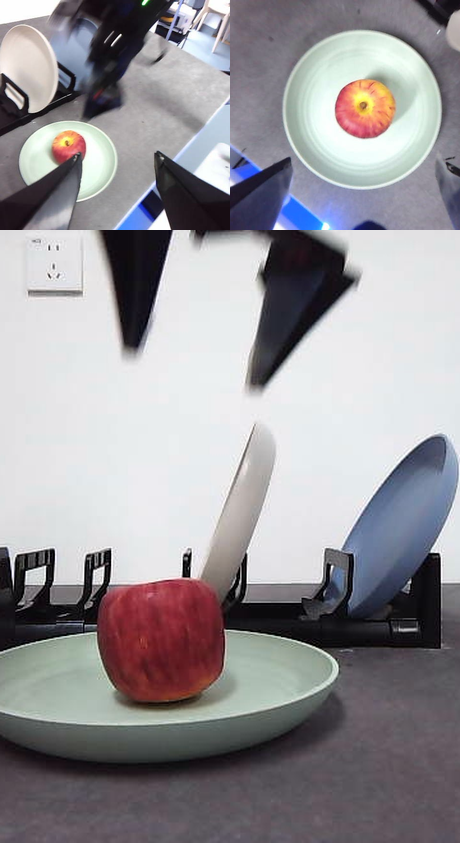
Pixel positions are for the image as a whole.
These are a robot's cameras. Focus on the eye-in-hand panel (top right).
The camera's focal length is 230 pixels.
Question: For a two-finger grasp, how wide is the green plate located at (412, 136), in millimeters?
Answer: 200 millimeters

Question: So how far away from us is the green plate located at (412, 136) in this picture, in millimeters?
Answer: 305 millimeters

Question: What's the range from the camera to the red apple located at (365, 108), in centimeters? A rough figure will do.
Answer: 24 centimeters

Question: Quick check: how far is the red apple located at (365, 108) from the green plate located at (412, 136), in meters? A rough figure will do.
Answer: 0.10 meters

